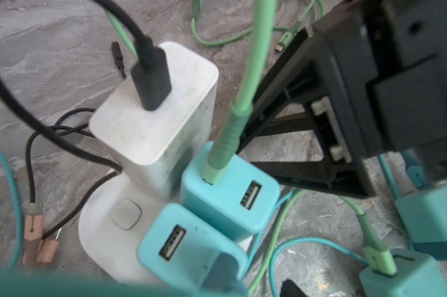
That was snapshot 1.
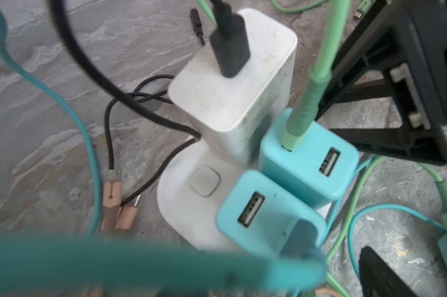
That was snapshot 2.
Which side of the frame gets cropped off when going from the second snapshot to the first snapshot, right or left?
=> left
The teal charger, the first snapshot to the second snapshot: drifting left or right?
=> right
